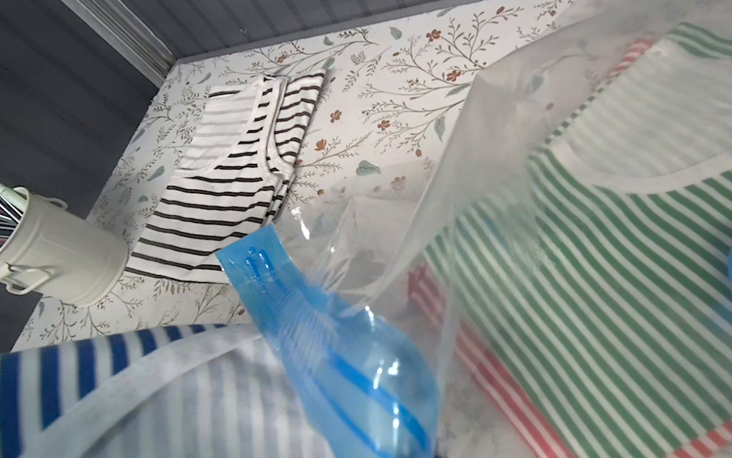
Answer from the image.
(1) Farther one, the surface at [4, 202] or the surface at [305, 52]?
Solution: The surface at [305, 52].
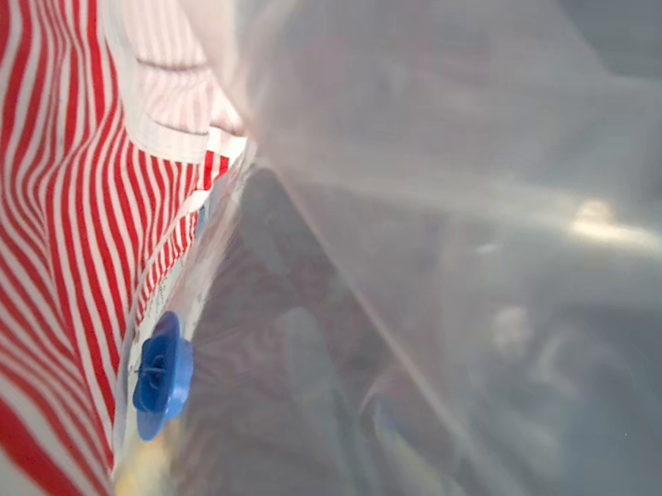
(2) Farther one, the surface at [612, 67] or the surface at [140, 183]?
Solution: The surface at [612, 67].
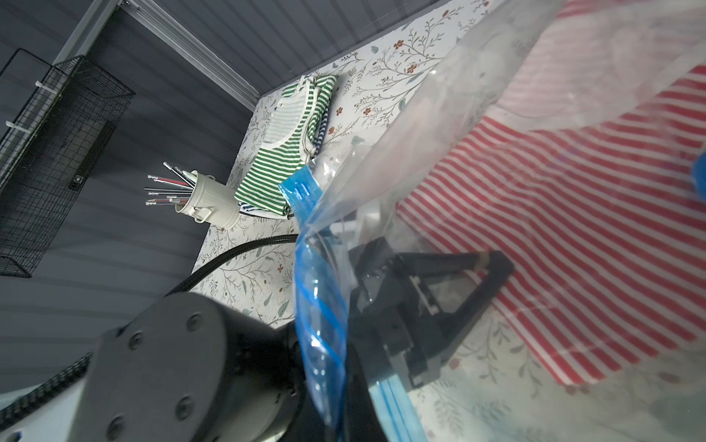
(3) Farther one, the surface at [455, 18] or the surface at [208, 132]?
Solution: The surface at [208, 132].
